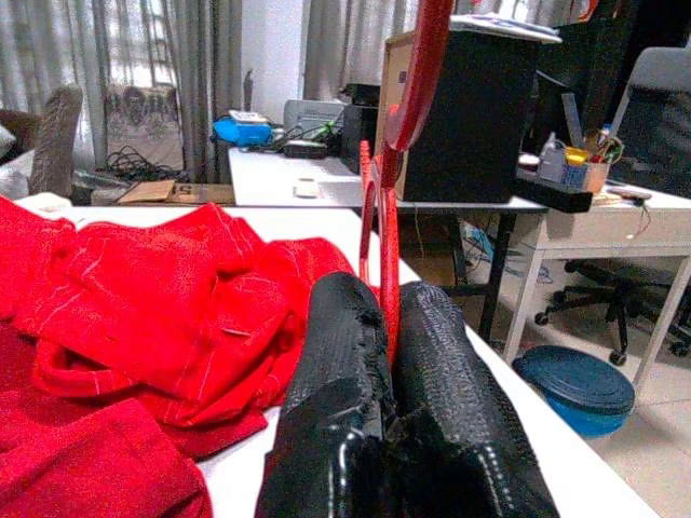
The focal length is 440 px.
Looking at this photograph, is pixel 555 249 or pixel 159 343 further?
pixel 555 249

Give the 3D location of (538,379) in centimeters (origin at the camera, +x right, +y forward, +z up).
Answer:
(42.8, 97.6, -28.0)

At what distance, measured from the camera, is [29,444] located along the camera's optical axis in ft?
0.607

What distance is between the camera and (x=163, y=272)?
27.1 centimetres

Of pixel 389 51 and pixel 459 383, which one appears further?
pixel 389 51

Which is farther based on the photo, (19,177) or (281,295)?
(19,177)

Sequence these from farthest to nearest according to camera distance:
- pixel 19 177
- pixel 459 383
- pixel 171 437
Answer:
1. pixel 19 177
2. pixel 171 437
3. pixel 459 383

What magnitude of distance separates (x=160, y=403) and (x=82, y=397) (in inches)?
1.44

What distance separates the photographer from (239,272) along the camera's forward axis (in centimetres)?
38.5

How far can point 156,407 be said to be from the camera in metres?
0.229

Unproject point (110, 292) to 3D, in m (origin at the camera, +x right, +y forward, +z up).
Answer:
(-0.135, 0.247, -0.022)

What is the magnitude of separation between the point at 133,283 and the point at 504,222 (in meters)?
0.883

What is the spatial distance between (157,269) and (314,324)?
0.740 ft

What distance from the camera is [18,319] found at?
236mm

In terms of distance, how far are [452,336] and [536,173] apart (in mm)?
1096

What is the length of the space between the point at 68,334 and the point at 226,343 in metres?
0.083

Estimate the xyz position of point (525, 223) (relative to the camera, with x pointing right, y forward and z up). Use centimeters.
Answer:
(40.9, 100.2, 7.1)

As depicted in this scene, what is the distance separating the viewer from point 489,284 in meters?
1.035

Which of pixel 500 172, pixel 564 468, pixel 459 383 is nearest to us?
pixel 459 383

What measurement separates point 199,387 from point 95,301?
76 mm

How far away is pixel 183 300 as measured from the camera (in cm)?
26.4

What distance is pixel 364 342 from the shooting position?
0.067m

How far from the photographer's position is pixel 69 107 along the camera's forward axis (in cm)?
129.4
